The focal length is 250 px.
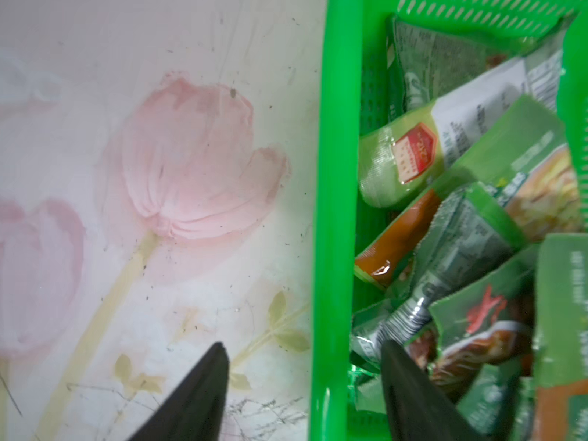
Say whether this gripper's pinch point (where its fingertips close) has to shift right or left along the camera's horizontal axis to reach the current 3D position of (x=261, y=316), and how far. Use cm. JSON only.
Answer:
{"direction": "left", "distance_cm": 2.9}

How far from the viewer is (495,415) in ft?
0.398

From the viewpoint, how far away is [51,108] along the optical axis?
163 millimetres

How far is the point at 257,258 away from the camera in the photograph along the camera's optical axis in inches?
7.33

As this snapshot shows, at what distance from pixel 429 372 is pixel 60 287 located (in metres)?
0.235

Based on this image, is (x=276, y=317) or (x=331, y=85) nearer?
(x=331, y=85)

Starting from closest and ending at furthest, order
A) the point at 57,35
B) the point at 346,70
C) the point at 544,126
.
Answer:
the point at 346,70
the point at 544,126
the point at 57,35

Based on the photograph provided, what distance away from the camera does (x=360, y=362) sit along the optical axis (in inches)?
5.61

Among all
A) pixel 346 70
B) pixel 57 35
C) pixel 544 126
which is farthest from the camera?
pixel 57 35

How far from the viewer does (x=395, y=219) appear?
0.145 metres

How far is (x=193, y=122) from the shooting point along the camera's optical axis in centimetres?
17.3

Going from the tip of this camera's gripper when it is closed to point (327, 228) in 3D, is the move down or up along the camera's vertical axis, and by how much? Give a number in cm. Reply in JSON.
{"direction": "up", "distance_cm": 4.6}

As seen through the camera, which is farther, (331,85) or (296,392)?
(296,392)

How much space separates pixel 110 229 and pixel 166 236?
36 millimetres

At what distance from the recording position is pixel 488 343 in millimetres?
123

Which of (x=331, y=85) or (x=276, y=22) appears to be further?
(x=276, y=22)

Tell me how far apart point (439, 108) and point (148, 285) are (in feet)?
0.691

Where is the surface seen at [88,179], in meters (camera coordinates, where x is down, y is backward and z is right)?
(-0.026, -0.169, -0.136)

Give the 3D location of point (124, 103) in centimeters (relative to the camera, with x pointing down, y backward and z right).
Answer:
(-7.3, -16.8, -11.2)

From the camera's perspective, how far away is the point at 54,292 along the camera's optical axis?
6.82 inches

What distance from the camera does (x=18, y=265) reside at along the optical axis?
0.556ft

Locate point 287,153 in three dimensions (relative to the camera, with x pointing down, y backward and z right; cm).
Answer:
(-4.7, -18.2, -0.4)

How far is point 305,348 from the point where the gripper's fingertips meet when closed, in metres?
0.110

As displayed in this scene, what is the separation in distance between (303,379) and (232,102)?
0.204m

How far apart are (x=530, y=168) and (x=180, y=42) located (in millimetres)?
224

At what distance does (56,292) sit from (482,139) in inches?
10.83

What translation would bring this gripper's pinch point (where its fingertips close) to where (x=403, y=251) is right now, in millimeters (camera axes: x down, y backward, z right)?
(-31, -47, 61)
